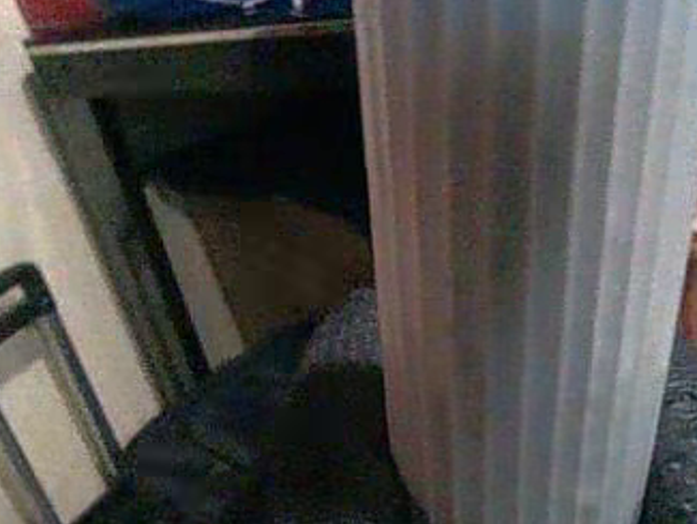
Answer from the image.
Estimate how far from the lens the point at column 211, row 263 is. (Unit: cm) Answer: approx. 131.3 centimeters
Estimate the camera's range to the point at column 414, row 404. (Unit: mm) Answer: approx. 62 millimeters
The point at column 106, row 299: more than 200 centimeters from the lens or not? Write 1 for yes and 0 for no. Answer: 0
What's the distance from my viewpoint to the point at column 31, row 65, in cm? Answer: approx. 113.2 centimeters
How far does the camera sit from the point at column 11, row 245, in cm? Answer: approx. 114.0 centimeters
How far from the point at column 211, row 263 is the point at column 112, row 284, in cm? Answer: approx. 14.8 centimeters
